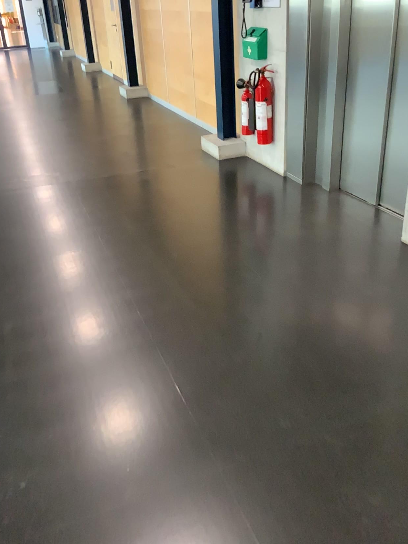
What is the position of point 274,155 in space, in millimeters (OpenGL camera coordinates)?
(634, 1042, -4631)

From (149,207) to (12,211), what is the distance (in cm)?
112

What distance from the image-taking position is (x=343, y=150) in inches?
163

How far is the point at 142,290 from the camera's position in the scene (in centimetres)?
302

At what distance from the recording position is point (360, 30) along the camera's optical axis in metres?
3.63

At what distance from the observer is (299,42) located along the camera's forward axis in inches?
155

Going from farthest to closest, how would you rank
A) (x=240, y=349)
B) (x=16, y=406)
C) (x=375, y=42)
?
(x=375, y=42), (x=240, y=349), (x=16, y=406)

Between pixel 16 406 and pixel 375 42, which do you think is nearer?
pixel 16 406

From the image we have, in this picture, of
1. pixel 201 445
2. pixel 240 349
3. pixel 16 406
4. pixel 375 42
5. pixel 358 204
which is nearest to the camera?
pixel 201 445

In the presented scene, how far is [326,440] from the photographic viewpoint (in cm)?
196

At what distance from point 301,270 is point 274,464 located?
146 cm

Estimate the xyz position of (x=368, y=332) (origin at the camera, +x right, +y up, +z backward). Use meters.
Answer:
(0.80, -0.29, -2.54)

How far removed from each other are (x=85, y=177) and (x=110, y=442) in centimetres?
336

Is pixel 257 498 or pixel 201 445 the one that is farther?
pixel 201 445

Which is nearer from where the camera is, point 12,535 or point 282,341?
point 12,535

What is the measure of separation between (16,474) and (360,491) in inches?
47.0

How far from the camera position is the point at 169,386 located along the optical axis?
2.28m

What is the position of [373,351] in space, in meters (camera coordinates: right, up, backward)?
(0.77, -0.36, -2.40)

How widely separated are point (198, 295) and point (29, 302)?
949 mm

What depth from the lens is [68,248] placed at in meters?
3.56

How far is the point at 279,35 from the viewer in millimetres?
4258

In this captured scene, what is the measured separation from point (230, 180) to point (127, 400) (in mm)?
2841

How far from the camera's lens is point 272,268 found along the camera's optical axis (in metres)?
3.17
